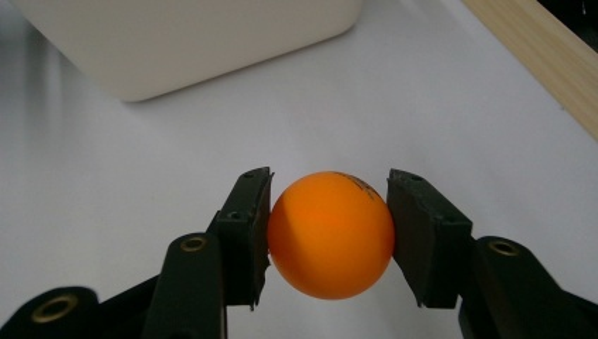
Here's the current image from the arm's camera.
What's the depth to the orange ball located at <329, 233> in cm?
7.3 centimeters.
In this picture, how far from the camera is pixel <315, 48> in cm?
28.7 centimeters.
Could you work out the distance between the orange ball located at <329, 233> and pixel <112, 76> in cm?
23.3 centimeters.
For the log: distance between pixel <315, 48> and pixel <492, 195> in cm?
19.3 centimeters.
Tell me how far into the scene pixel <112, 76> sits, measured from the camera. Give it in cm.
23.1 centimeters.
